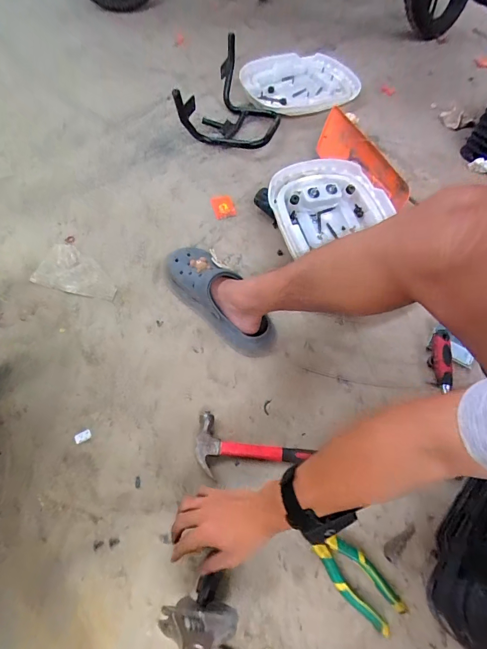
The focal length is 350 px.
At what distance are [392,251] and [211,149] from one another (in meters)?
0.729

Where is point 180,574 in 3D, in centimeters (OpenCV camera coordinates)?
(-8.9, 35.4, 49.6)

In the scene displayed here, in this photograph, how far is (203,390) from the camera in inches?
24.53

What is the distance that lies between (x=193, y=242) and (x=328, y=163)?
1.173 feet

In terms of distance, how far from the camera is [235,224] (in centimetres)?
82.2

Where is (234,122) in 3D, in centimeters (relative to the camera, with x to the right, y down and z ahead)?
(-2.7, -58.1, 100.6)

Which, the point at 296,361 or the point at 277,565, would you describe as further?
the point at 296,361

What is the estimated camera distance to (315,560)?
50.7 cm

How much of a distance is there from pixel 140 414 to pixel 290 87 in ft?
3.620

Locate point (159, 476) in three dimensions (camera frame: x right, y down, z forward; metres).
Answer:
(-0.133, 0.240, 0.552)

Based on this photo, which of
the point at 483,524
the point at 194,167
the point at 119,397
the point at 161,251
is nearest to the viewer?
the point at 483,524

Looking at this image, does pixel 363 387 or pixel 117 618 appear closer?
pixel 117 618

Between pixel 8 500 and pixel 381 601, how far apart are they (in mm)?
558

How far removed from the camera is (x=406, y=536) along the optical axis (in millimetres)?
516

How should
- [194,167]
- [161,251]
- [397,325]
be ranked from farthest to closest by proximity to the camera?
[194,167]
[161,251]
[397,325]

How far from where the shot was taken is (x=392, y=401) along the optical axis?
24.73 inches

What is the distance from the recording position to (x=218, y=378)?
635 millimetres

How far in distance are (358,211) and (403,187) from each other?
0.157 m

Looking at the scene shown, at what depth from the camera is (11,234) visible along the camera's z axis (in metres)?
0.761

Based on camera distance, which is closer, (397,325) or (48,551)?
(48,551)

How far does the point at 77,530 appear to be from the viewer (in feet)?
1.688

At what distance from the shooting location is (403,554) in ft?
1.701

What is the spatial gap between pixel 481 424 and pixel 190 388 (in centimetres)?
46.0
